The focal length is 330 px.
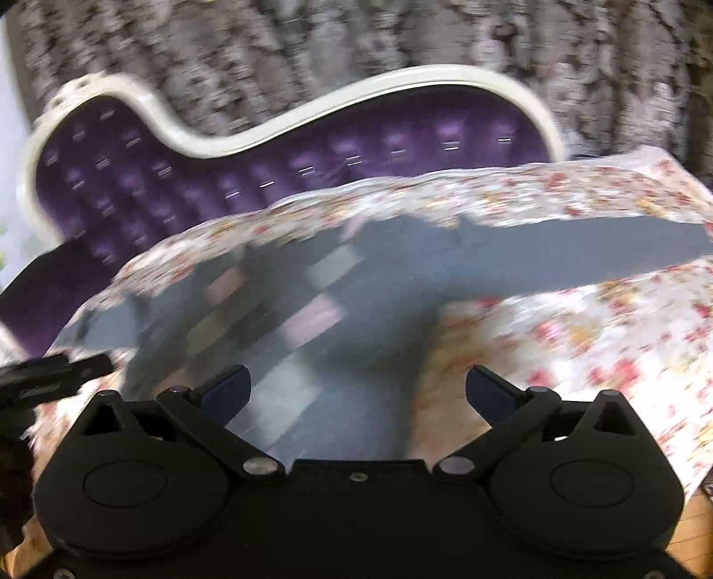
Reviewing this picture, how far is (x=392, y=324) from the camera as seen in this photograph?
0.28 m

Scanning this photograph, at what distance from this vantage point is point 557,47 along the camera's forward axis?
0.36 meters

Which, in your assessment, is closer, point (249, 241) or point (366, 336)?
point (366, 336)

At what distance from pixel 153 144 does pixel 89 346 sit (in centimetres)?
46.3

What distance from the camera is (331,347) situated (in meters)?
0.28

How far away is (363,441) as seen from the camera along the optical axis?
0.20 meters

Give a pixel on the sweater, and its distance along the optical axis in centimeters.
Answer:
[366, 312], 30.8 centimeters

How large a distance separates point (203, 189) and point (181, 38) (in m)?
0.35

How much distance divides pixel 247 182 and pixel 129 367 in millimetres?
438

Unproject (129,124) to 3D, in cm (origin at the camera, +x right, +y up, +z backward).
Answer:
(-53.5, 39.2, -55.2)

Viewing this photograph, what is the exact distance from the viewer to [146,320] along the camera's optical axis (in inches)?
16.03

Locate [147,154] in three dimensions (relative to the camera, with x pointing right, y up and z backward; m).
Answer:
(-0.488, 0.319, -0.595)

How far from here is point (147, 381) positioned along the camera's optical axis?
31.2 centimetres

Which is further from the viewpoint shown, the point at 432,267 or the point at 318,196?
the point at 318,196

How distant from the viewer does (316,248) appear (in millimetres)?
431

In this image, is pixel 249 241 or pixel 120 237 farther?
pixel 120 237

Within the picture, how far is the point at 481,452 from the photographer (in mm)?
60

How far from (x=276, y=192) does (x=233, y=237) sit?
14.2 cm
